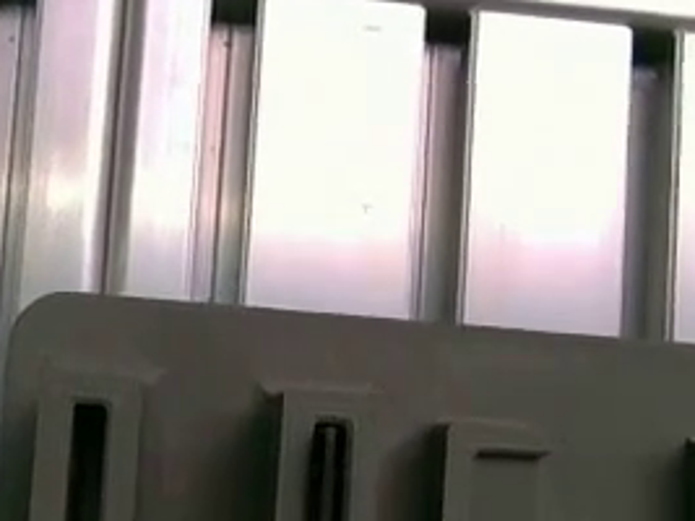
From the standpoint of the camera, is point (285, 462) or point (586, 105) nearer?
point (285, 462)

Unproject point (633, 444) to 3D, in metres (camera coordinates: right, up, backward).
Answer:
(0.050, -0.033, -0.185)

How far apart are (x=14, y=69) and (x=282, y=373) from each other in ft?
0.239

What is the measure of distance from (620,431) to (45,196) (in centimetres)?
10.9

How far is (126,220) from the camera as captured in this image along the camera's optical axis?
18.2 cm

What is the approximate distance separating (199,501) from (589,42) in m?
0.111

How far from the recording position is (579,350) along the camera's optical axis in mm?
186

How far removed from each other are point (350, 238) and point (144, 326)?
0.041m

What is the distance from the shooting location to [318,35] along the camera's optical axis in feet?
0.636

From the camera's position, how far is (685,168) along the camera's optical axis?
0.204 metres

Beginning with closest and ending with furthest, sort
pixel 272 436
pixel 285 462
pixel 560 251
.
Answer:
1. pixel 285 462
2. pixel 272 436
3. pixel 560 251

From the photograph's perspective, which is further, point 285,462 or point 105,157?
point 105,157

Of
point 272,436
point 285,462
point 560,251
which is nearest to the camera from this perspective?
point 285,462

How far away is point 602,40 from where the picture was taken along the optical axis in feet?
0.669

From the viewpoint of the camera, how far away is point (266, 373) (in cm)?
17.6

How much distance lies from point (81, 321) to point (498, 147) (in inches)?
3.23

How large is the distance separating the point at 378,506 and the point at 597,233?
66 mm

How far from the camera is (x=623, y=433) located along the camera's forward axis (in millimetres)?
185

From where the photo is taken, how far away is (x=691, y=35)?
0.208 meters

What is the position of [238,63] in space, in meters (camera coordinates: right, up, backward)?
(-0.020, 0.036, -0.194)

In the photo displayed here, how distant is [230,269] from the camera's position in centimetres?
18.5

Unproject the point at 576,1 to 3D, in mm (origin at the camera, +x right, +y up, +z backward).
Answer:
(42, 47, -204)

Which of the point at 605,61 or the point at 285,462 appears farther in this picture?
the point at 605,61
